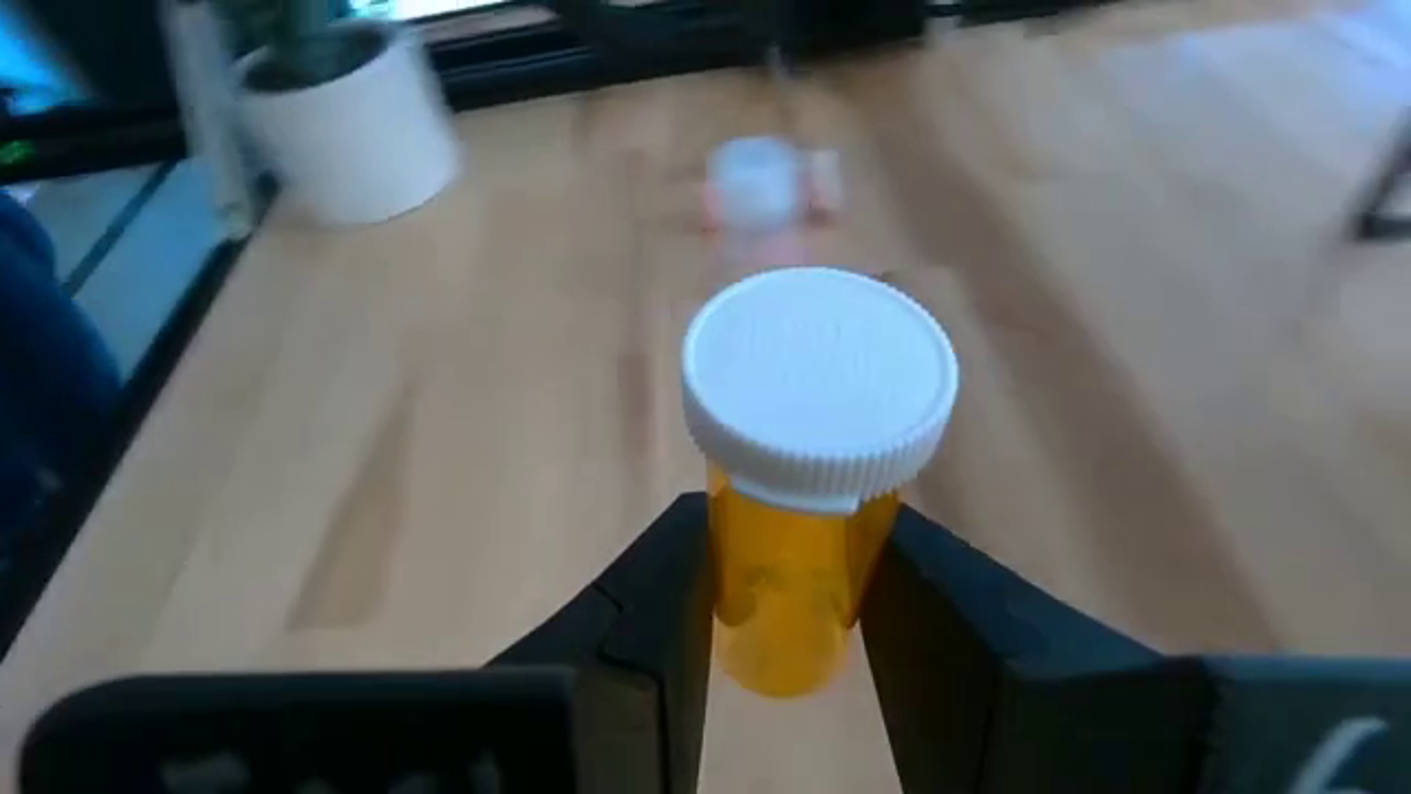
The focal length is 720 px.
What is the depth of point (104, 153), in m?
0.48
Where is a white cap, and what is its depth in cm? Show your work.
Position in the image: (821, 367)
Edges: (684, 390), (955, 390)
Apparent span = 955 - 684 = 271 px
Physical span ~ 2.6 cm
Depth = focal length * physical span / apparent span = 720 * 2.6 / 271 = 6.9 cm
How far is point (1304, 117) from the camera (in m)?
0.34
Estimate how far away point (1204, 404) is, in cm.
24.6
